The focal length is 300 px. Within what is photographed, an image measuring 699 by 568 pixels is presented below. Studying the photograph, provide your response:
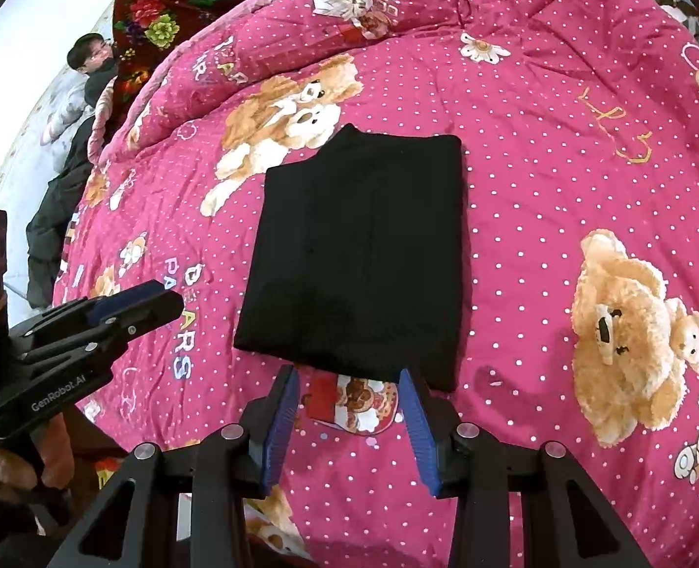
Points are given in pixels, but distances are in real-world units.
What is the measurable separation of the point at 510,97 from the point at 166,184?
54.4 centimetres

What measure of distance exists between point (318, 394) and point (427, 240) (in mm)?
150

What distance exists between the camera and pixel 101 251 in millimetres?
530

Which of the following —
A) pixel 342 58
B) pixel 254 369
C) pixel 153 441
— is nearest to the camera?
pixel 254 369

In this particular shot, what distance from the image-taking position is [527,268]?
0.189m

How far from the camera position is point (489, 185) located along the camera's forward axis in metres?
0.217

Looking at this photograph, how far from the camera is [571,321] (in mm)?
166

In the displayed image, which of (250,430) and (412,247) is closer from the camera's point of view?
(250,430)

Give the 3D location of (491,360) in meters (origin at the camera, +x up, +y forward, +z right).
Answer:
(-0.050, 0.180, 0.094)

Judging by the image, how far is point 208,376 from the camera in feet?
0.938

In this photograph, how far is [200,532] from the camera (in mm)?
40

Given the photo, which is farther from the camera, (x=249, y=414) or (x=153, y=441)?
(x=153, y=441)

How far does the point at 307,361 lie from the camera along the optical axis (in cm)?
24.3

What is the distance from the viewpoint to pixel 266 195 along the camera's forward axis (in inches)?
12.34

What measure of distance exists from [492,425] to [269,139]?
0.397 meters

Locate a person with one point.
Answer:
(74, 164)

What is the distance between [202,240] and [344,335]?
24.7 centimetres

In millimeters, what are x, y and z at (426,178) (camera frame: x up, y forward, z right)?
(88, 234, 63)
